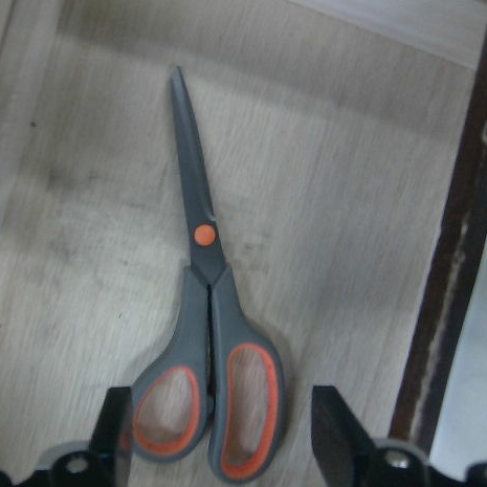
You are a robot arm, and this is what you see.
The along-axis distance from the fingertips to the blade at (208, 262) works out to 0.076 metres.
To bring the tool in line with the handle at (235, 337), nudge it right.
To line the gripper up with the blade at (208, 262), it should move 0.000 metres left and 0.038 metres up.
Along where the gripper points, the separation between its tips and the handle at (235, 337) is 0.072 metres.
The range from the camera to the scissors at (214, 330) is 0.232 metres.
